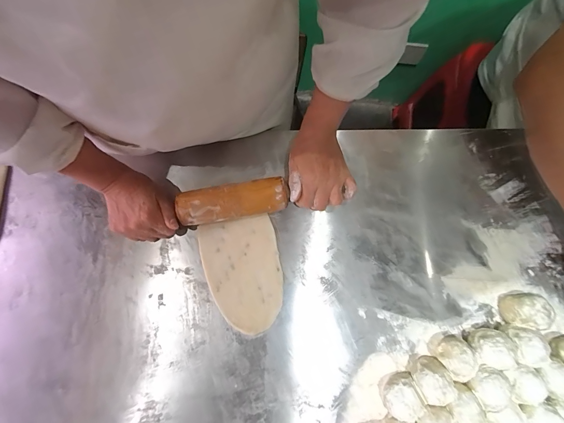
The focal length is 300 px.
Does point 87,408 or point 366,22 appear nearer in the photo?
point 366,22

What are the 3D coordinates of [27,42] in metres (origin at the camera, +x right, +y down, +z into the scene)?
(-0.144, -0.095, 0.171)

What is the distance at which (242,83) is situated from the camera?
36.3cm

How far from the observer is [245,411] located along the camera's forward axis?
43.6 cm

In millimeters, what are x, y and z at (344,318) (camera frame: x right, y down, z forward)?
(97, 165, 464)

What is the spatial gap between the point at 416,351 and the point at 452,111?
32.94 inches

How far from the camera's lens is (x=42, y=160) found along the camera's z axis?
348mm

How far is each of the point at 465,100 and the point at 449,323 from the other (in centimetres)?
76.2

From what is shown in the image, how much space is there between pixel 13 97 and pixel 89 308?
314mm

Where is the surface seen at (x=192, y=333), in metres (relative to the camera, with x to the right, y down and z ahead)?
(-0.138, 0.189, 0.467)

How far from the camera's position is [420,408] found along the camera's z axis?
397mm

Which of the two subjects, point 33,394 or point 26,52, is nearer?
point 26,52

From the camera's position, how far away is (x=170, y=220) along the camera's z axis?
45.3 centimetres

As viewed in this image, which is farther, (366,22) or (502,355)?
(502,355)

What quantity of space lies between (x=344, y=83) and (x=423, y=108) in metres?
0.931

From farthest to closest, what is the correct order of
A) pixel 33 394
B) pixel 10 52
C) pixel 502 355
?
pixel 33 394 > pixel 502 355 > pixel 10 52

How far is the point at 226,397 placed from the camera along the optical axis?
443mm

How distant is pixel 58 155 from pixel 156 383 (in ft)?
1.128

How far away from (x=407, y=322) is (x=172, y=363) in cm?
36.3

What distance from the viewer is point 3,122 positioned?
309mm

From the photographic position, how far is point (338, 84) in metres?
0.389

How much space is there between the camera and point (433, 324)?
0.464 metres

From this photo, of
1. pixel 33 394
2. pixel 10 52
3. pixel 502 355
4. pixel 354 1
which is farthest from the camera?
pixel 33 394
